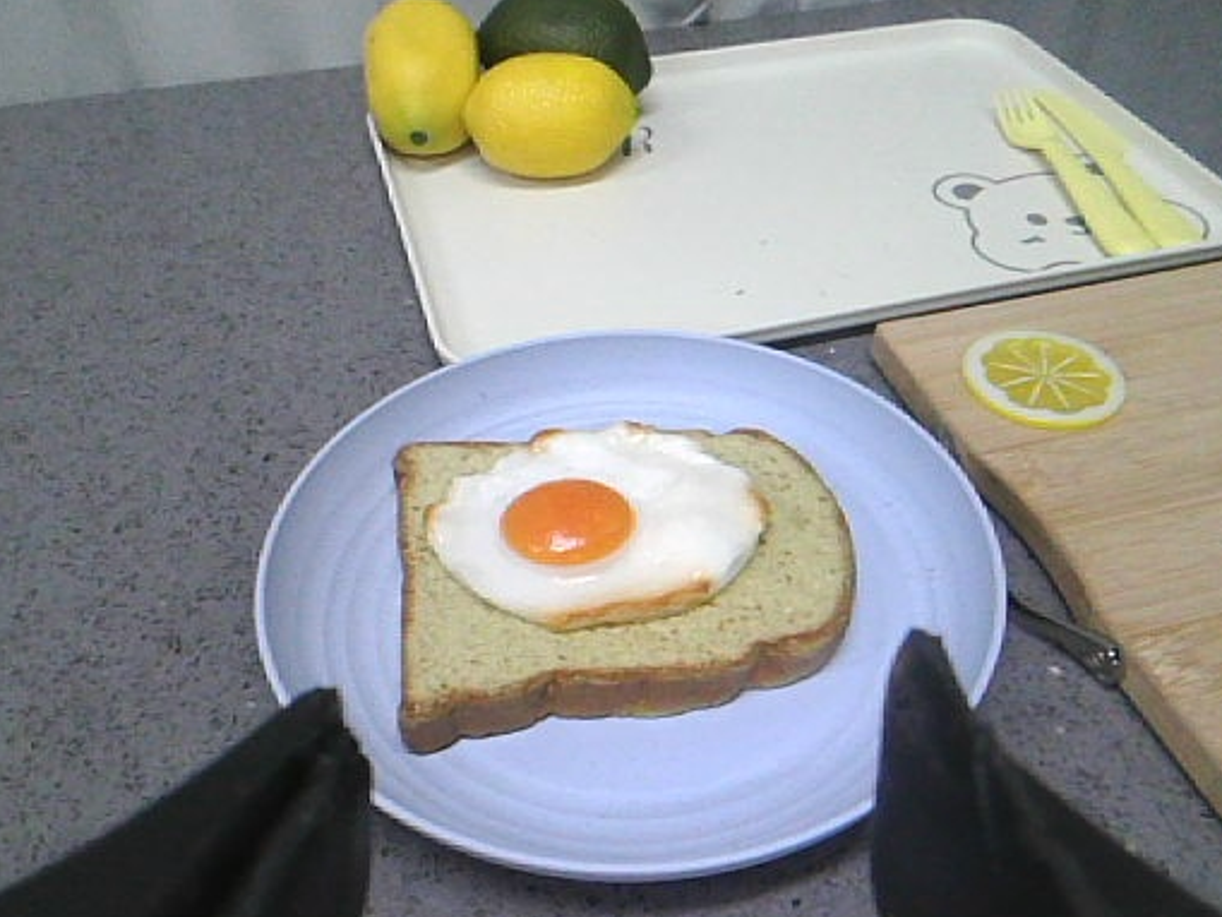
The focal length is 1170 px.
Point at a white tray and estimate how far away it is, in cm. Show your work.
Pixel: (812, 183)
Edge pixels: (408, 255), (1140, 120)
Size in the image = √((1140 - 408)² + (255 - 120)²) = 744 px
Physical size ≈ 37.8 cm
Distance from the camera = focal length × physical size / size in the image = 1170 × 37.8 / 744 = 59.4 cm
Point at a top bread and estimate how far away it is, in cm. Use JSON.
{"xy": [486, 670], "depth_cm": 33.6}
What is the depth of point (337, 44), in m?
0.693
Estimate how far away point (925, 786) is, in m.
0.105
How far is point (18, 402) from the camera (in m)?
0.467
